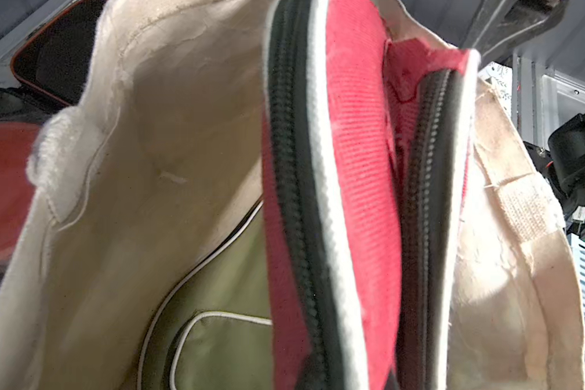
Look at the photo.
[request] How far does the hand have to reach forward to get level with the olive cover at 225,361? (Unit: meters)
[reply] 0.169
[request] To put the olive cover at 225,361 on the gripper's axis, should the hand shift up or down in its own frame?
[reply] down
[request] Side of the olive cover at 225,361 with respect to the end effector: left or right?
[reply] left
